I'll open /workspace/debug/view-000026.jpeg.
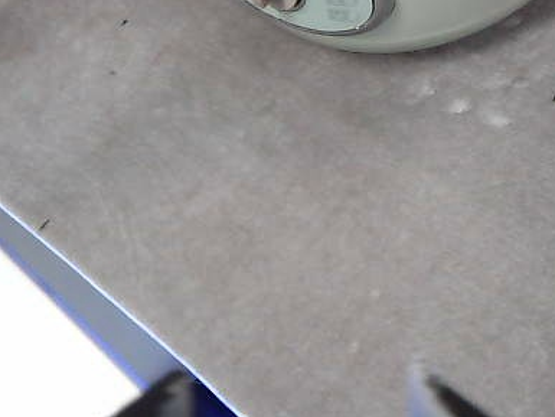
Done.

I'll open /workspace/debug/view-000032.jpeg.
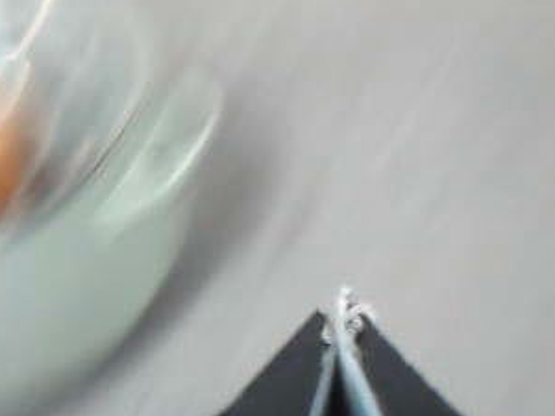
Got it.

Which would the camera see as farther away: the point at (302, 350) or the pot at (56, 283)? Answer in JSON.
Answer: {"answer": "pot at (56, 283)"}
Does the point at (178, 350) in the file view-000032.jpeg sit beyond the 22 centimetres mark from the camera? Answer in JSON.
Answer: {"answer": true}
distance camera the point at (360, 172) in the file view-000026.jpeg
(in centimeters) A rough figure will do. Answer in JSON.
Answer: {"answer_cm": 39}
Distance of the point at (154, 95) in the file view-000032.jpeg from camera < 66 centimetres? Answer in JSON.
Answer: {"answer": true}
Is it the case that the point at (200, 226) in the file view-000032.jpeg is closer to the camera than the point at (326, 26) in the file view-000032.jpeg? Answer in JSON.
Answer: {"answer": true}
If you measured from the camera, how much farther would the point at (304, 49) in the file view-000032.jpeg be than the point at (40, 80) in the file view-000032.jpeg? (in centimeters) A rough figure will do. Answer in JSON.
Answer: {"answer_cm": 16}
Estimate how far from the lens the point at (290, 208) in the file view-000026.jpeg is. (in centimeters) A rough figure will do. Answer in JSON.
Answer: {"answer_cm": 40}
